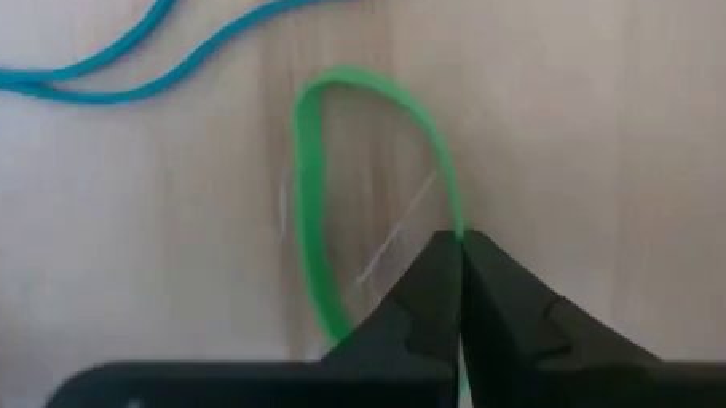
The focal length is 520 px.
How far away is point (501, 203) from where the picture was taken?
97 millimetres

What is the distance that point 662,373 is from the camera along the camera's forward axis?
36 mm

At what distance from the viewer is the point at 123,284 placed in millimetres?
109

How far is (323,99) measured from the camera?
0.095 m

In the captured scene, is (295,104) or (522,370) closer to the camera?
(522,370)

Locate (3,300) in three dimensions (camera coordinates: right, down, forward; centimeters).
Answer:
(-7.2, 1.9, 11.3)

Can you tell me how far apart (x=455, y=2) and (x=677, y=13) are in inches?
1.56

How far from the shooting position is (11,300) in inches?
4.43

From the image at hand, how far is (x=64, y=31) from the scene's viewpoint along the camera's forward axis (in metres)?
0.096

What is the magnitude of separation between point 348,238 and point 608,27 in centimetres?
6.2

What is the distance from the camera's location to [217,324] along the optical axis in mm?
110

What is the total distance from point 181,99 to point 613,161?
0.266ft

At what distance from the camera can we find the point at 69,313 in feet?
0.368

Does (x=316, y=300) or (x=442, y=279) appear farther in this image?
(x=316, y=300)

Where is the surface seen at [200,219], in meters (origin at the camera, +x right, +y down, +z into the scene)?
(-0.031, 0.003, 0.104)

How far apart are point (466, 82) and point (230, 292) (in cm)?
6.2

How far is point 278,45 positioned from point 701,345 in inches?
4.04

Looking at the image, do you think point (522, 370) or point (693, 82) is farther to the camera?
point (693, 82)

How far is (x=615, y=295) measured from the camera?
0.101m

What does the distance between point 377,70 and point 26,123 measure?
0.066 metres

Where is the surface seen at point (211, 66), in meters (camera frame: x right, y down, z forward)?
(-0.027, -0.025, 0.095)
